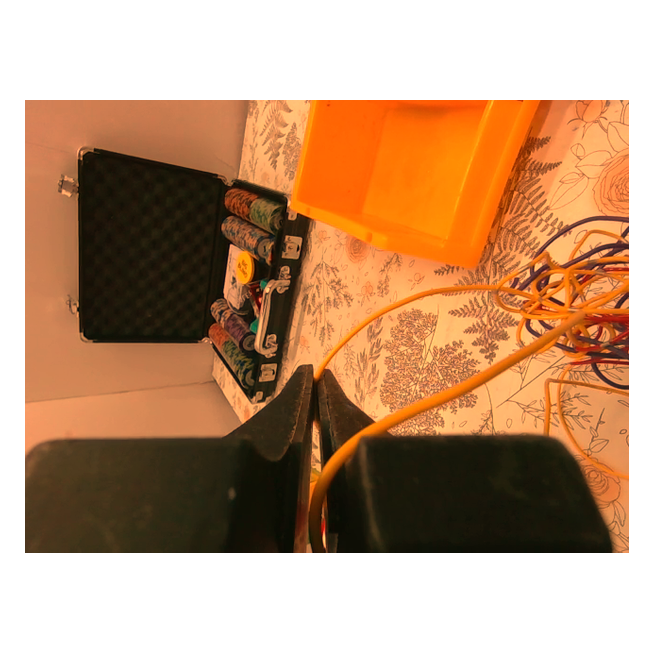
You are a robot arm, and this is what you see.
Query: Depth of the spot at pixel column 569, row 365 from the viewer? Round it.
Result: 9 inches from the camera.
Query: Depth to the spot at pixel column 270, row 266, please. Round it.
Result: I'd estimate 19 inches.
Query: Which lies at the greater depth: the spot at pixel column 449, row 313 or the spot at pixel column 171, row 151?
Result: I'd go with the spot at pixel column 171, row 151.
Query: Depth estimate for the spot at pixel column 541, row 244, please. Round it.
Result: The camera is 10 inches from the spot at pixel column 541, row 244.
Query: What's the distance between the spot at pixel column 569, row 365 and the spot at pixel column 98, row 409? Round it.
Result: It comes to 28 inches.
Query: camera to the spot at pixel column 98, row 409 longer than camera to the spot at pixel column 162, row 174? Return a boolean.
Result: True
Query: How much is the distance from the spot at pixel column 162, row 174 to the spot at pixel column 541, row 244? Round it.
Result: Just about 21 inches.
